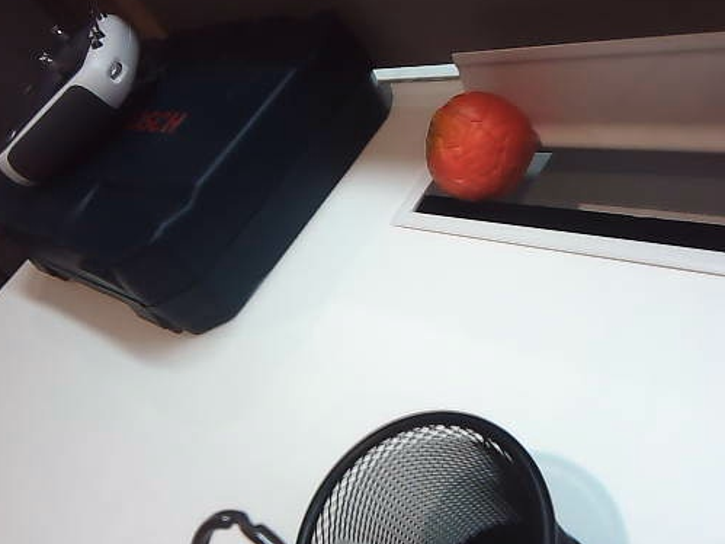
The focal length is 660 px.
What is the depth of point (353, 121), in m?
0.548
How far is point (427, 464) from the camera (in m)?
0.254
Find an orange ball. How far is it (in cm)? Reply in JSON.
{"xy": [483, 141], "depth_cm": 42.2}
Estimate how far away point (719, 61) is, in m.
0.355
